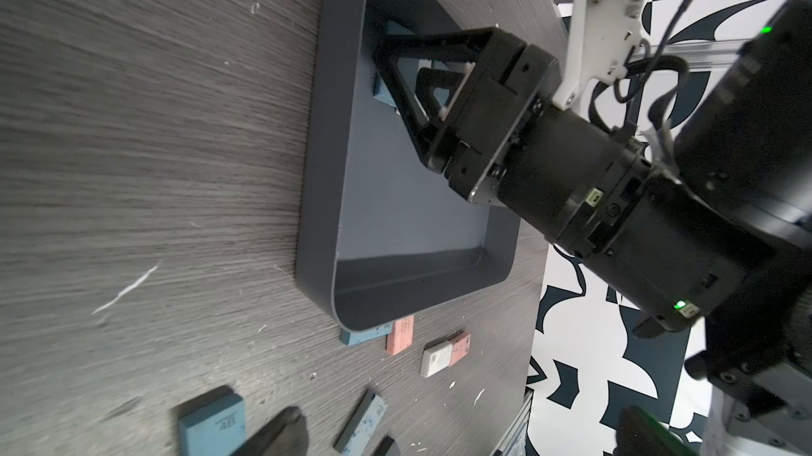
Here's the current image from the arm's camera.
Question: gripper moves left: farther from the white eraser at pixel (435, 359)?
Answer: No

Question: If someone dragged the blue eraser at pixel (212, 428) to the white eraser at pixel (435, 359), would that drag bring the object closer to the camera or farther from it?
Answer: Farther

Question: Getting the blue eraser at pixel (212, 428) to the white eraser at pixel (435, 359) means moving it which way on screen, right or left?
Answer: Right

